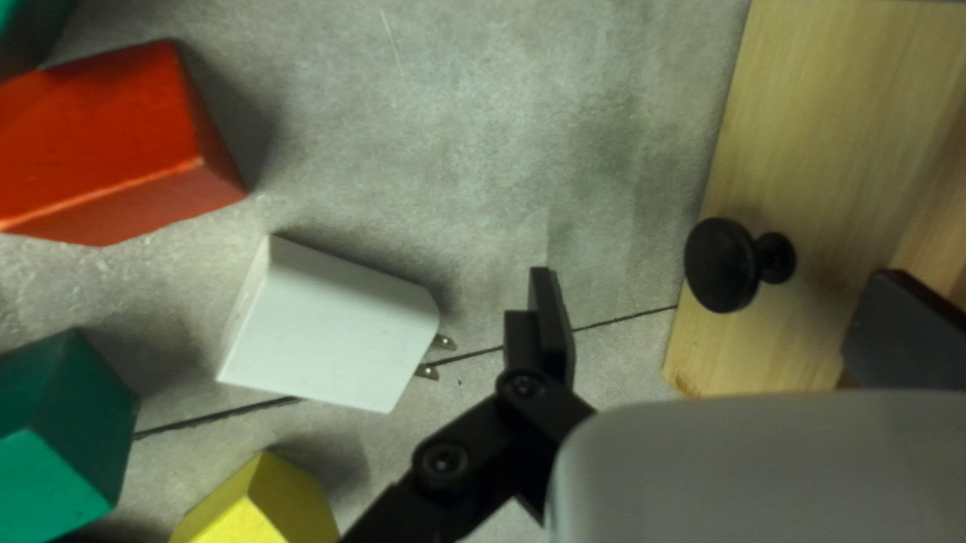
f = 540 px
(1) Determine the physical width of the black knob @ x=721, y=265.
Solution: 3.3 centimeters.
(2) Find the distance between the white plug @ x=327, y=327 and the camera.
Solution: 14.8 centimeters.
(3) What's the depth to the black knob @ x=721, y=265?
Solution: 17.8 centimeters.
